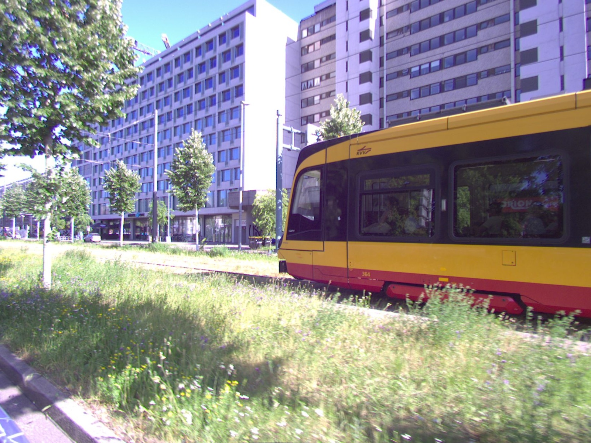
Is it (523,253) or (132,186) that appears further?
(132,186)

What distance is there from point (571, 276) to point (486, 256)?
103cm

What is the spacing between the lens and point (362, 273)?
7.05 m

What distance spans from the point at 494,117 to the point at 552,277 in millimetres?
2428

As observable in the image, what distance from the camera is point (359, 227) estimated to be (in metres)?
7.17

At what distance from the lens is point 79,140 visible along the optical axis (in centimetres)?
799

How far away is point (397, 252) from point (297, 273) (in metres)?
2.27

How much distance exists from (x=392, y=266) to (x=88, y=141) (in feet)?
22.8

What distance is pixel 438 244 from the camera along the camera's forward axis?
6.18 m

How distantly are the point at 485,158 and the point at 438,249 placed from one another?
1547 mm

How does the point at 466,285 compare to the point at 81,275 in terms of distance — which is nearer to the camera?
the point at 466,285

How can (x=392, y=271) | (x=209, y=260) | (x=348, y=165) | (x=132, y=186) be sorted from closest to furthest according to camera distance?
(x=392, y=271) → (x=348, y=165) → (x=209, y=260) → (x=132, y=186)

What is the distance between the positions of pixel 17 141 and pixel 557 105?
33.3 ft

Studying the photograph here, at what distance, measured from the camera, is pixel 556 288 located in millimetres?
5259

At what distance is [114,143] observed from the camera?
7379cm

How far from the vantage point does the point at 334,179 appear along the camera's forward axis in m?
7.49

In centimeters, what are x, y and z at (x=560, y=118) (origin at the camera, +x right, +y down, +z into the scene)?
(368, -140, 530)

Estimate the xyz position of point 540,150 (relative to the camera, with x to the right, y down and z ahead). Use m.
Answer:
(3.44, -0.97, 5.37)

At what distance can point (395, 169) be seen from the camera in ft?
22.0

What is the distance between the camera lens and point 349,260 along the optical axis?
7195mm

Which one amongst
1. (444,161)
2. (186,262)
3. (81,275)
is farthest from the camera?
(186,262)

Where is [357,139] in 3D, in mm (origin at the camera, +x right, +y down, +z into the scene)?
(1196, -1558, 7245)

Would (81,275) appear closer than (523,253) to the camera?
No
